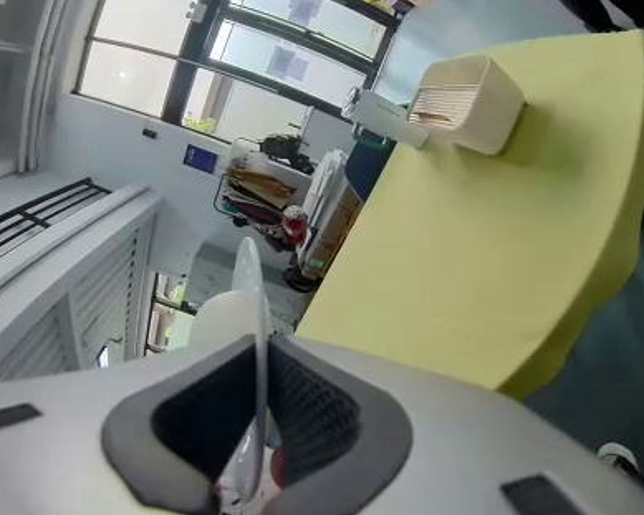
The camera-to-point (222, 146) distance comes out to 2.95 metres.
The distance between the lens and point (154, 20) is 2.07 metres.
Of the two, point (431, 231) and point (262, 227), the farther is point (262, 227).
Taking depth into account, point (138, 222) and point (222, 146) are 1.53 metres apart.
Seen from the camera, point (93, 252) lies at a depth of 1.77 metres.
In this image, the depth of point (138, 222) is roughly 2.59 metres.
